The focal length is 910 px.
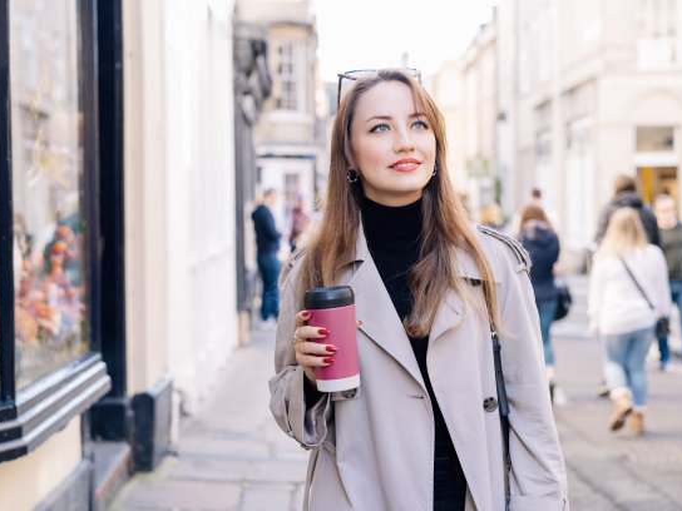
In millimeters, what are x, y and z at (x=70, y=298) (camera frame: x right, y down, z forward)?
(-1365, 218, 4617)

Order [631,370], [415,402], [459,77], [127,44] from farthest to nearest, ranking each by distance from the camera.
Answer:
[459,77] → [631,370] → [127,44] → [415,402]

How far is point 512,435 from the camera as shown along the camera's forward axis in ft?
7.42

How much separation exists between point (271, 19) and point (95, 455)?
1085 inches

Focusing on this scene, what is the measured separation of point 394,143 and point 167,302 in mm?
4150

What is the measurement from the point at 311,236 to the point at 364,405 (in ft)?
1.68

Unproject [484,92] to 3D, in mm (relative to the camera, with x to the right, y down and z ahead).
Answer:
(6389, -7281, 40736)

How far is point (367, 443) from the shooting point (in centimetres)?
221

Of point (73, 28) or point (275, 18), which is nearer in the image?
point (73, 28)

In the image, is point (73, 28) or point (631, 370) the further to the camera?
point (631, 370)

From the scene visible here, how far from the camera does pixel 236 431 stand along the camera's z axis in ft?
23.3

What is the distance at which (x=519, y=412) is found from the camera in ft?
7.42

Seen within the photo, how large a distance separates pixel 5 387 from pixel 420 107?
2.00 m

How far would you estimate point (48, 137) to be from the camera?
440 cm

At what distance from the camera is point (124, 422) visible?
18.2ft

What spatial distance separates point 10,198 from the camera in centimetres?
341

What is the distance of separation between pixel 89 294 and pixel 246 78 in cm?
818

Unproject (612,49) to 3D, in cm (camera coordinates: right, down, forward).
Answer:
(640, -486, 2158)

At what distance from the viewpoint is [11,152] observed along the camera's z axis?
11.4 feet

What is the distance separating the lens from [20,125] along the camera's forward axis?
390 centimetres

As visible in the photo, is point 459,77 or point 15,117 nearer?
point 15,117

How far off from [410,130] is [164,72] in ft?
14.1

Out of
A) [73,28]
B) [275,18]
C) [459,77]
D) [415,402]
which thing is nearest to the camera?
[415,402]
